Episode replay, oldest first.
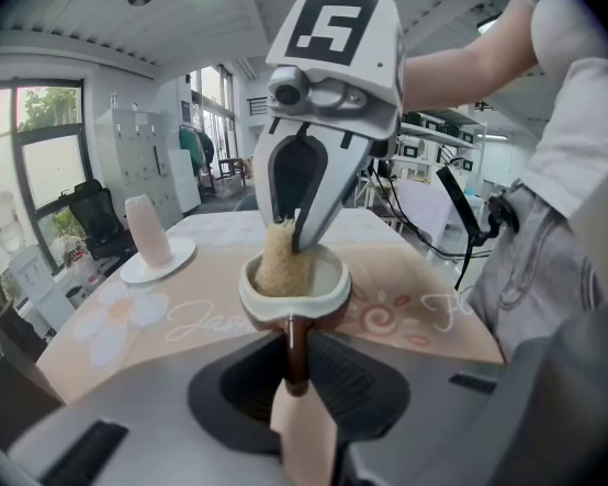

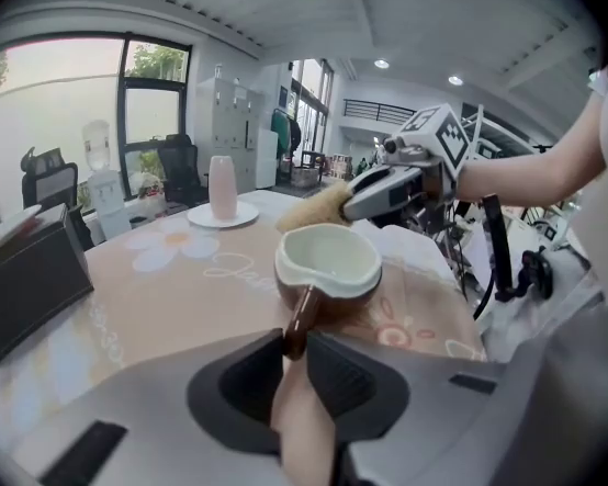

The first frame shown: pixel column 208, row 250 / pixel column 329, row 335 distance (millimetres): 284
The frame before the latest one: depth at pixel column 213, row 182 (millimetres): 2829
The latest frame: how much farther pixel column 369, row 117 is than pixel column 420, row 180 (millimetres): 4068
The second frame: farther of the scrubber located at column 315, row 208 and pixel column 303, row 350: scrubber located at column 315, row 208
